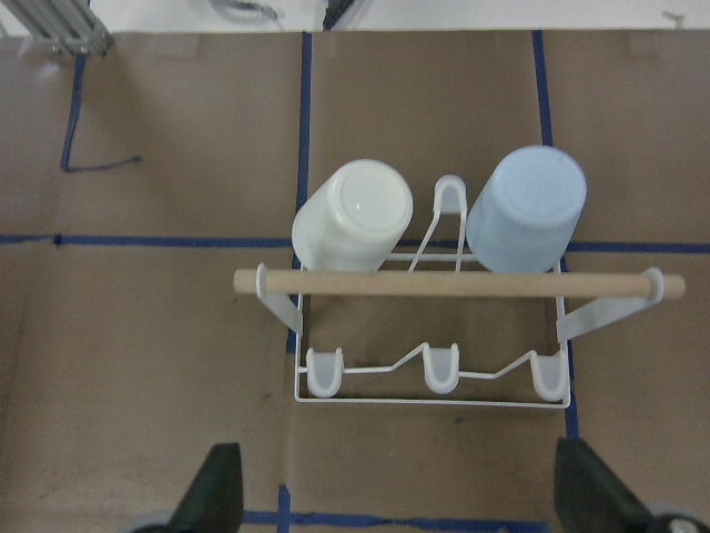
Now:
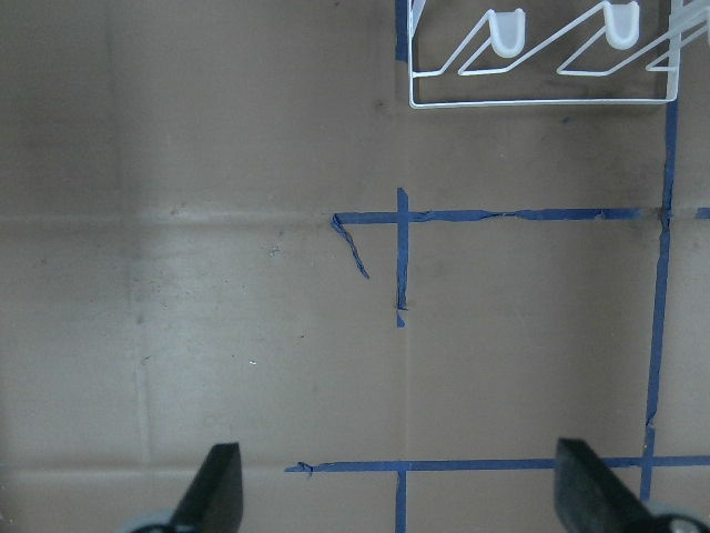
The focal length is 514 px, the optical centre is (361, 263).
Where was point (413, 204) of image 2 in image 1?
[295, 505]
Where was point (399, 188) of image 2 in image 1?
[282, 485]
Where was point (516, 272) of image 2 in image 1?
out of view
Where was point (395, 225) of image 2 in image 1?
[274, 527]
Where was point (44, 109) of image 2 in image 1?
out of view
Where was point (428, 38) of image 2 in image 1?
[319, 333]
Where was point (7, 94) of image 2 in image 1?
out of view
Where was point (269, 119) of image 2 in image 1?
[156, 404]
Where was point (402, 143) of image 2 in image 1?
[287, 436]
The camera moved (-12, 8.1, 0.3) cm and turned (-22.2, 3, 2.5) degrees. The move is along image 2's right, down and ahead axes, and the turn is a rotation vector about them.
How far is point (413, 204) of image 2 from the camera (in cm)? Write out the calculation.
Match in image 1: (295, 505)
Lens distortion: small
With the camera's turn undone = (295, 505) rotated by (22.2, -3, -2.5) degrees = (280, 294)
Shift in x = 280 - 413 = -133 px
Pixels from centre = 280 - 361 = -81 px
Depth = (focal length * move right - pixels from centre * move ahead) / shift = (514 * (-12) - (-81) * 0.3) / (-133) = (-6168 - (-24.3)) / (-133) = -6143.7 / (-133) = 46.2 cm
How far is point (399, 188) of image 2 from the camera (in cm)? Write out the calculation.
Match in image 1: (282, 485)
Lens distortion: small
With the camera's turn undone = (282, 485) rotated by (22.2, -3, -2.5) degrees = (267, 278)
Shift in x = 267 - 399 = -132 px
Pixels from centre = 267 - 361 = -94 px
Depth = (focal length * move right - pixels from centre * move ahead) / shift = (514 * (-12) - (-94) * 0.3) / (-132) = (-6168 - (-28.2)) / (-132) = -6139.8 / (-132) = 46.5 cm
